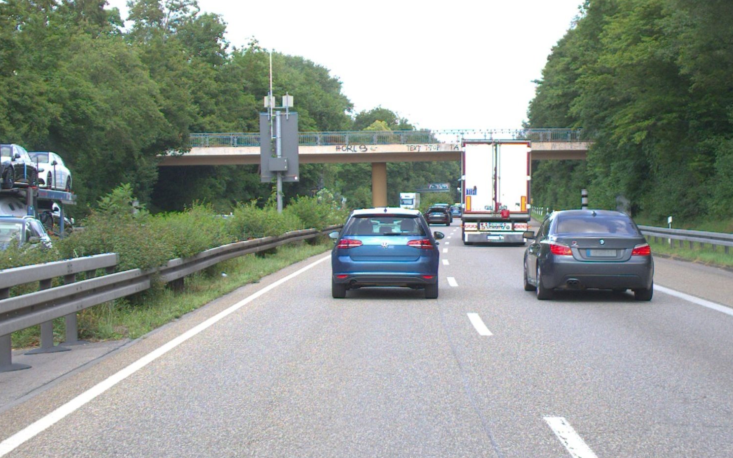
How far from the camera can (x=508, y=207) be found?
62.3 meters

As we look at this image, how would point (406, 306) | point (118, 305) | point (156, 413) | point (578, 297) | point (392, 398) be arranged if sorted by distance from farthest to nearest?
point (578, 297) > point (406, 306) > point (118, 305) > point (392, 398) > point (156, 413)

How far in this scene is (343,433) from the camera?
11679 millimetres

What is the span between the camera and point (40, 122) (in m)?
74.6

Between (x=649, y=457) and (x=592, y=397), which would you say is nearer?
(x=649, y=457)

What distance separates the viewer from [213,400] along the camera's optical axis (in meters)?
13.7

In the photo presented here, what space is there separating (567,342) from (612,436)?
789 centimetres

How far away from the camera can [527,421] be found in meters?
12.3

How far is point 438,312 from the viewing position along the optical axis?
2492 centimetres

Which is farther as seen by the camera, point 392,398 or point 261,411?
point 392,398

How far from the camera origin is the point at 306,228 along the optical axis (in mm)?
52228

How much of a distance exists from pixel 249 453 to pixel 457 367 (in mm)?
6091

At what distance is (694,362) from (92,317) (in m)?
6.25

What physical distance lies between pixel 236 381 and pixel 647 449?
5218 mm

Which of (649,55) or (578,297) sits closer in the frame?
(578,297)

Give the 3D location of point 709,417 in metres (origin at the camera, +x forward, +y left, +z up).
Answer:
(12.68, -2.58, -1.41)

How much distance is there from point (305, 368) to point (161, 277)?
665 cm

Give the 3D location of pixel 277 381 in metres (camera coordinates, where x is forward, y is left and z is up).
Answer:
(15.11, 0.80, -1.36)

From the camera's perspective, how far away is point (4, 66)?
69.1 metres

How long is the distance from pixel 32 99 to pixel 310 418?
61.0 meters

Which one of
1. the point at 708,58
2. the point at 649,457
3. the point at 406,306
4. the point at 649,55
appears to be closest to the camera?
the point at 649,457

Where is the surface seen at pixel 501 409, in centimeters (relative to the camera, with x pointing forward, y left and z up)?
(1307, -104, -139)

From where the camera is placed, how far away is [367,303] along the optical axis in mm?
26913
